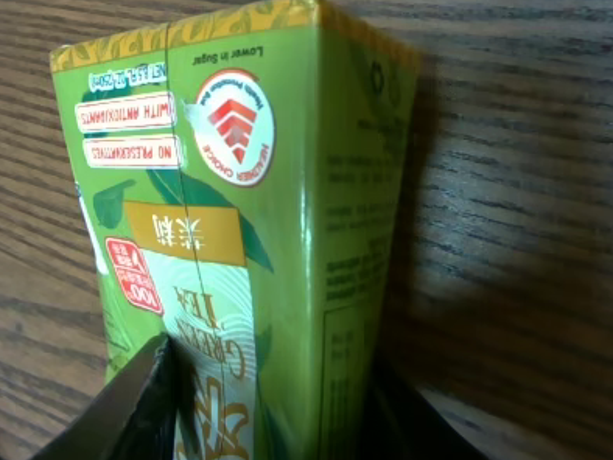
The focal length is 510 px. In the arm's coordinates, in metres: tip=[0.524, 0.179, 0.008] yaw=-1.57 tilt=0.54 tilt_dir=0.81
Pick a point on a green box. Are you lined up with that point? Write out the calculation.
Green box: pixel (235, 108)
Going straight down, the gripper lands at: (258, 367)
Offset right in the picture ≈ 0.008 m, ignoring height (the point only appears left of the landing spot because of the viewpoint)
Offset up in the picture ≈ 0.047 m
Picture right, in the arm's axes = (cos(yaw), sin(yaw)) = (cos(-1.57), sin(-1.57)) = (0.001, -1.000)
Picture up, in the arm's axes = (-sin(yaw), cos(yaw)) = (1.000, 0.001)
Move = offset right · picture right + offset up · picture up = 0.008 · (0.001, -1.000) + 0.047 · (1.000, 0.001) = (0.047, -0.008) m
New position = tip + move = (0.524, 0.179) + (0.047, -0.008) = (0.571, 0.171) m
Length of the move = √(0.047² + (-0.008)²) = 0.048 m
Lined up (within 0.02 m)? 0.048 ≥ 0.02, so no
